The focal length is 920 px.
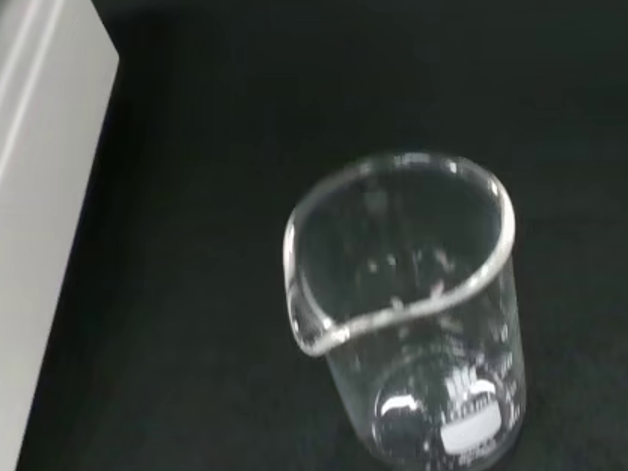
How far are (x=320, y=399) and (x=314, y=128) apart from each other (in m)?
0.127

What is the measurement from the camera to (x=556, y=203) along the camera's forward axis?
0.991 feet

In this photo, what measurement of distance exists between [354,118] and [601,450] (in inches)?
6.63

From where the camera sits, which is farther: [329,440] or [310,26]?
[310,26]

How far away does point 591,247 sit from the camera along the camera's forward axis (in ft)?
0.937

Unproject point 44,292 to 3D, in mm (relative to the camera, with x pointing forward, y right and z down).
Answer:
(311, -90, 19)

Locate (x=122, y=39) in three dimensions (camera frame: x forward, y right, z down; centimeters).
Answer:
(43.7, -8.9, -9.1)

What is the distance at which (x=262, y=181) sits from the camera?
345mm

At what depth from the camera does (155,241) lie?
33.6cm

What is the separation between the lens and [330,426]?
26.4cm

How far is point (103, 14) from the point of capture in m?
0.458

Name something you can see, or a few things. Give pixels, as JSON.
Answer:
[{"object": "beaker", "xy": [419, 324]}]

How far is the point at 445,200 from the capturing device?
0.239 m

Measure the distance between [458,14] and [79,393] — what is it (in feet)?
0.718

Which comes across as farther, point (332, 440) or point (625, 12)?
point (625, 12)

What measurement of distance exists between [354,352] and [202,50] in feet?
0.788

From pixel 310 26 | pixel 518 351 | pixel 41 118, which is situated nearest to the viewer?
pixel 518 351

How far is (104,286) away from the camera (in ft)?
1.070
